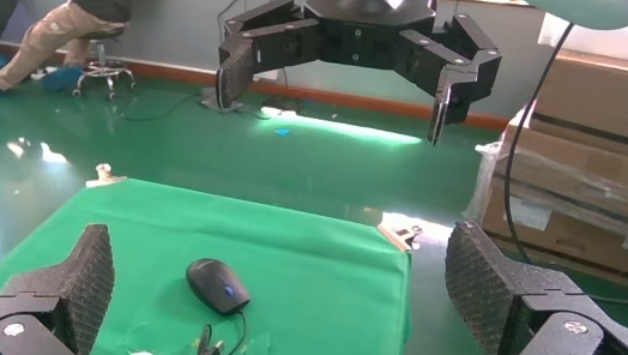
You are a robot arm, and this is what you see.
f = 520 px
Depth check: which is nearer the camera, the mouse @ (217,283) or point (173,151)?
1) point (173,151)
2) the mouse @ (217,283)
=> 2
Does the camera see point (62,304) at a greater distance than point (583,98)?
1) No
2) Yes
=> 1
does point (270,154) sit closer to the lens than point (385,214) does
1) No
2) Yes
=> 1
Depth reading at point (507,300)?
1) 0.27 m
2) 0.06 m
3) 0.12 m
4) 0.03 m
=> 3
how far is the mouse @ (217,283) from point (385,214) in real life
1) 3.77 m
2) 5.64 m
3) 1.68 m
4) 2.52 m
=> 3
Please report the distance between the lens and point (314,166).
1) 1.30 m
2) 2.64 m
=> 2
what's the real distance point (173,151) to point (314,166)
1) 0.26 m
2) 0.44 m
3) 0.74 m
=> 3
